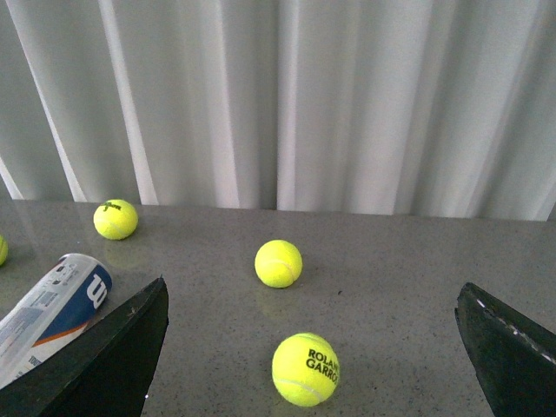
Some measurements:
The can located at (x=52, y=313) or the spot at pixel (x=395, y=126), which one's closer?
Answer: the can located at (x=52, y=313)
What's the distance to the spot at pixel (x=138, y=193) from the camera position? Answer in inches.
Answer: 28.6 in
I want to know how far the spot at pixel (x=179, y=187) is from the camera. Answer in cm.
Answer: 71.2 cm
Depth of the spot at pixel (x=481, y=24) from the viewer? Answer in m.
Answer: 0.522 m
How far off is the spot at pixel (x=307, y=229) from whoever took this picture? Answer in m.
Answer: 0.641 m
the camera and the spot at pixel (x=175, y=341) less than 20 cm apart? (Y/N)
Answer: N
